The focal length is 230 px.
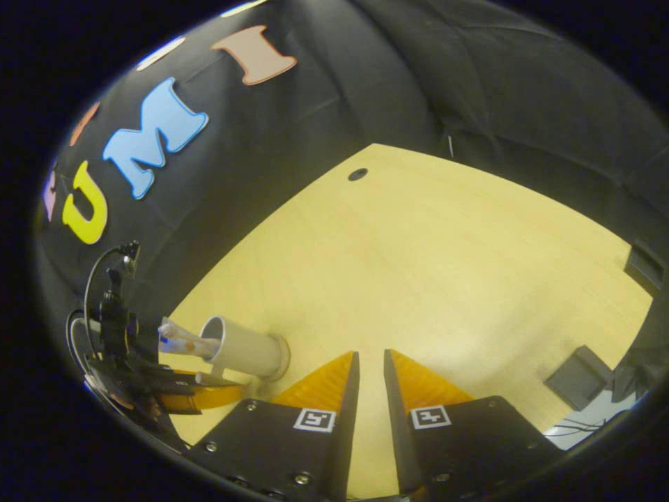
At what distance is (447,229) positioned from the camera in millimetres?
277

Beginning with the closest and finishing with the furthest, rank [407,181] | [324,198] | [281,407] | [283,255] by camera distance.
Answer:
1. [281,407]
2. [407,181]
3. [283,255]
4. [324,198]

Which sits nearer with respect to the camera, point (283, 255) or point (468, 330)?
point (468, 330)

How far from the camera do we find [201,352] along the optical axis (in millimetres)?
209

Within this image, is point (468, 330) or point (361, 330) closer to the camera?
point (468, 330)

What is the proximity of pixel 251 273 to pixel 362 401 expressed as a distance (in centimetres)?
39.9

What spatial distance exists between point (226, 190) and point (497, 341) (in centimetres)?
70.0

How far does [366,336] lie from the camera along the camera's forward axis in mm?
247

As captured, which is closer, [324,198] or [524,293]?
[524,293]

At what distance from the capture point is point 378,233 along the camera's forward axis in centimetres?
34.8

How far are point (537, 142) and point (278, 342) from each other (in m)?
0.59

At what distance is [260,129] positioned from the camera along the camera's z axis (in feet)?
1.65

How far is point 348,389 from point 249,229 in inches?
26.20

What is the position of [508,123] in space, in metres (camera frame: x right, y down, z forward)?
(0.311, -0.284, 0.259)

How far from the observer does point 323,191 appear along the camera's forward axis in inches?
22.28

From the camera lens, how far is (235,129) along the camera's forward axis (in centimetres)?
47.6

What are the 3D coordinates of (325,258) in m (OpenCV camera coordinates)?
(-0.016, 0.014, 0.383)

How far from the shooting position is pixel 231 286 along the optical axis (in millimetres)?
523

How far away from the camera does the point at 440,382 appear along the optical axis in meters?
0.09

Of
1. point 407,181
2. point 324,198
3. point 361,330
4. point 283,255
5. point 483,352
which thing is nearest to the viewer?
point 483,352

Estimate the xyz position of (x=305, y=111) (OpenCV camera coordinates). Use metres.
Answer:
(-0.100, -0.439, 0.508)

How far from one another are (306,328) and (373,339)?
10.9 cm

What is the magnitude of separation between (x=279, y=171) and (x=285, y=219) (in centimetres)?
16.8
